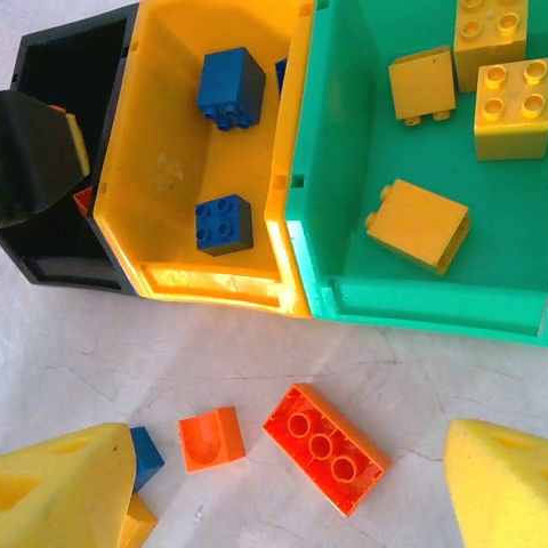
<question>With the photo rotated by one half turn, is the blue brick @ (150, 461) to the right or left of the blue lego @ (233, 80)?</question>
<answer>right</answer>
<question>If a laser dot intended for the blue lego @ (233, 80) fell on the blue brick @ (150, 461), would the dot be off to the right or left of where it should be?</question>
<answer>left</answer>
